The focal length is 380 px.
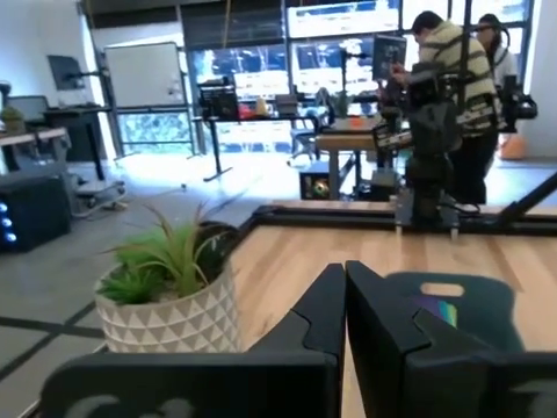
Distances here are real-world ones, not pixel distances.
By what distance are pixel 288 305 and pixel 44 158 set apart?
3224mm

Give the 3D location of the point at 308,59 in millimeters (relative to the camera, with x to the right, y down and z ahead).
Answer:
(317, -1566, 3942)

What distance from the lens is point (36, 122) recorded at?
2865mm

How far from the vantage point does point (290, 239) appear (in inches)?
30.30

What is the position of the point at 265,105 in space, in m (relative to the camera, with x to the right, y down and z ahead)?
(-0.118, -0.966, 3.527)

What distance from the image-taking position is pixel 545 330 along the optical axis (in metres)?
0.435

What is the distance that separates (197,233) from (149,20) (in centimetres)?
450.7

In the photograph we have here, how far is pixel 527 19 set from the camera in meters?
3.326

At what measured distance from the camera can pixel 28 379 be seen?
5.230 feet

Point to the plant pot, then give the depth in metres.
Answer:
(171, 319), 0.336 metres

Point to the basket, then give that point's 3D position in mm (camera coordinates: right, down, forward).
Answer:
(490,308), at (242, 114, 409)

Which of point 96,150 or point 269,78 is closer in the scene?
point 96,150

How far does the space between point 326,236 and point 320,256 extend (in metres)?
0.097

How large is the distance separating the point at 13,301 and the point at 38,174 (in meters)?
1.124

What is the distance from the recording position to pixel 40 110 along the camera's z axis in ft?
10.332

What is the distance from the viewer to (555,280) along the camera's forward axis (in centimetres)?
54.1

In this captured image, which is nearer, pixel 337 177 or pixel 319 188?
pixel 337 177

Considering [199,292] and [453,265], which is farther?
[453,265]

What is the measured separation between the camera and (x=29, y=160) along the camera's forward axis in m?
3.016
